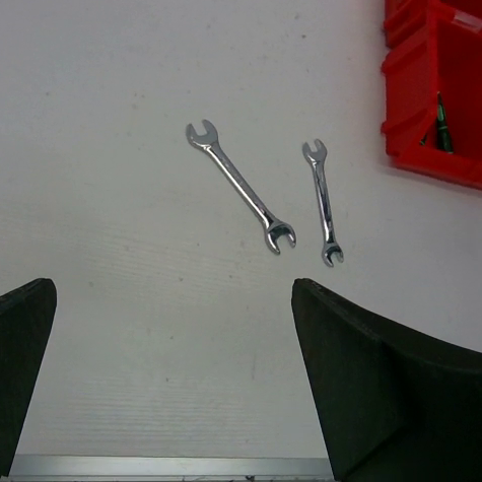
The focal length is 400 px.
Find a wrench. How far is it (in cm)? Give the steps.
Location: (315, 157)
Endpoints: (314, 151), (333, 253)
Apparent size = √((333 - 314)² + (253 - 151)²) = 104 px
Physical size ≈ 12.2 cm
Distance from the camera = focal length · physical size / apparent size = 400 · 12.2 / 104 = 46.9 cm
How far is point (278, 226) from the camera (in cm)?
42.8
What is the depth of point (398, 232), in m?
0.483
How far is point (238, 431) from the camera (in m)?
0.382
